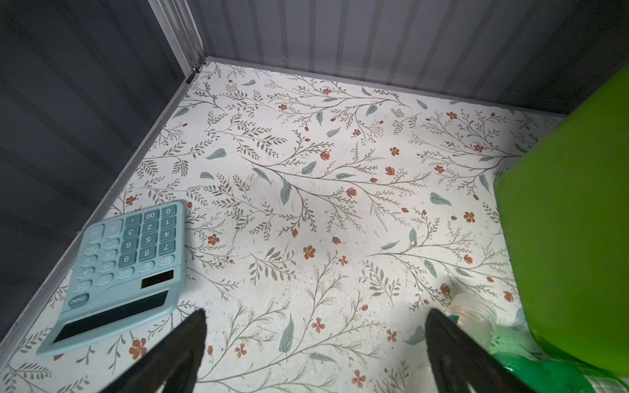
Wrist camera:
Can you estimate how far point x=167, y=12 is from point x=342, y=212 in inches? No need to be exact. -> 19 inches
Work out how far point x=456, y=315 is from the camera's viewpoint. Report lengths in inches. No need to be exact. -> 9 inches
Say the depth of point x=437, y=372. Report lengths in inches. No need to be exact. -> 3 inches
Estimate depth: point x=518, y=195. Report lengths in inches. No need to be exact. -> 11 inches
